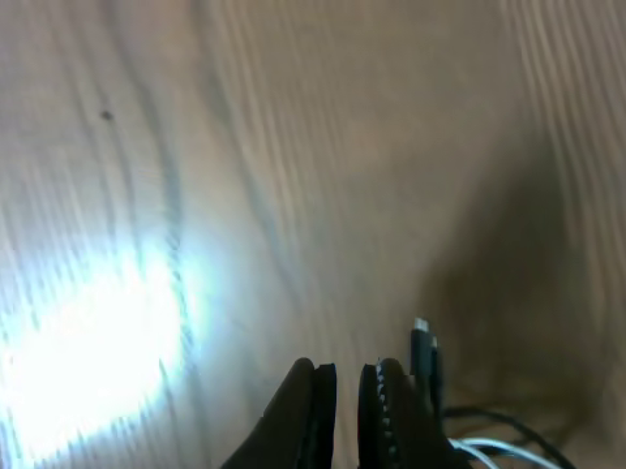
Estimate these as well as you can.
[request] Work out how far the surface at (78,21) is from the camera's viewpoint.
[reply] 10.4in
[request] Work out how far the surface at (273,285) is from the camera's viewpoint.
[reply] 10.2in
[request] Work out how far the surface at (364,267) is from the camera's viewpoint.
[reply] 10.2in
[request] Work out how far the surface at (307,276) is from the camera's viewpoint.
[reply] 10.2in
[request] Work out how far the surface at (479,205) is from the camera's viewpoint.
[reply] 10.4in
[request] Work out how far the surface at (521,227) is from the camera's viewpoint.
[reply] 10.4in
